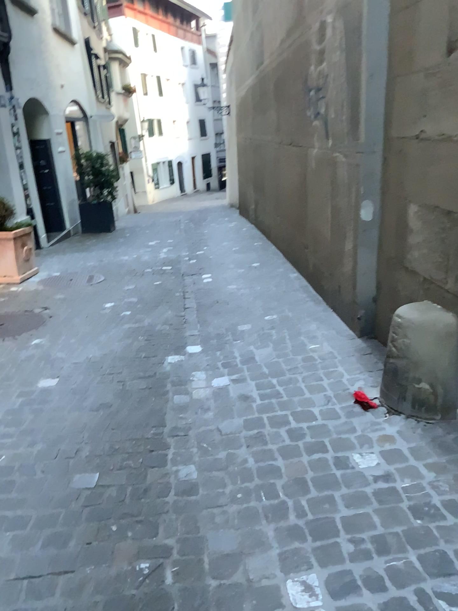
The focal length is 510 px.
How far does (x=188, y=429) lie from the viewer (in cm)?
235

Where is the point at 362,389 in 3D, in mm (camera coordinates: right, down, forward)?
(678, 454, 2553)

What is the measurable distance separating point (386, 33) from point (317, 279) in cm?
210

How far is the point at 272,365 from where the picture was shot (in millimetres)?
2941

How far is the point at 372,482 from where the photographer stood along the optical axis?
73.7 inches

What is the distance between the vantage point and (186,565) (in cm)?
157

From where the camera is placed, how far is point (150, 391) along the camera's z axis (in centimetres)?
274

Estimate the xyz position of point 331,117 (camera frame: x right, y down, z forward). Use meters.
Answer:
(0.72, -1.26, 3.52)

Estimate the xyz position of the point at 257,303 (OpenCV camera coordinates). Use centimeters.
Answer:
(24, 3, 410)

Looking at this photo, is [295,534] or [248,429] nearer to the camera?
[295,534]

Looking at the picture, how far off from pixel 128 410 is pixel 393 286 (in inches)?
63.6

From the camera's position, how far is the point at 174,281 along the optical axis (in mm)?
4945

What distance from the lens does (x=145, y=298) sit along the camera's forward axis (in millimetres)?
4488

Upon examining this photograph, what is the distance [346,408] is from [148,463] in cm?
96

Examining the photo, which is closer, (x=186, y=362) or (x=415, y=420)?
(x=415, y=420)

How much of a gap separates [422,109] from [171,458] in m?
1.97

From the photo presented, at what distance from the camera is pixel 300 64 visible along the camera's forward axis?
4.64 metres

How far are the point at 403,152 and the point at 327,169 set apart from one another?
124cm

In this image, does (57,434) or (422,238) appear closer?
(57,434)

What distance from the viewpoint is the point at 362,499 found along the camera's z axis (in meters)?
1.79

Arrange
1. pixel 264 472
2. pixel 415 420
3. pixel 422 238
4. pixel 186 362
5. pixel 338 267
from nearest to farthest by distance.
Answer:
pixel 264 472 < pixel 415 420 < pixel 422 238 < pixel 186 362 < pixel 338 267

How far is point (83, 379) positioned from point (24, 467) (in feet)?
2.80

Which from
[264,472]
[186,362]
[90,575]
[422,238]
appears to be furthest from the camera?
[186,362]
